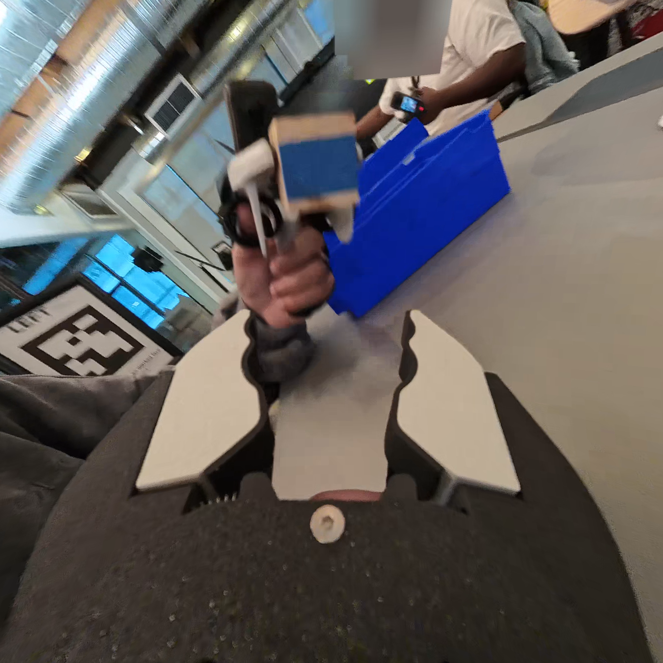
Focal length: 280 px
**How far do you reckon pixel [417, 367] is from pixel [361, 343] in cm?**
26.3 centimetres.

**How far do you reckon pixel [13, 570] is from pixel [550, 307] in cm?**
45.0 centimetres.

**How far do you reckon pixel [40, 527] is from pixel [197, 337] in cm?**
465.0 centimetres.

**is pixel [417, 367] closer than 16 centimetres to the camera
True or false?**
True.

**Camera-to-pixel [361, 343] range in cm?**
35.4 centimetres.

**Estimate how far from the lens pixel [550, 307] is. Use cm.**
20.2 centimetres.

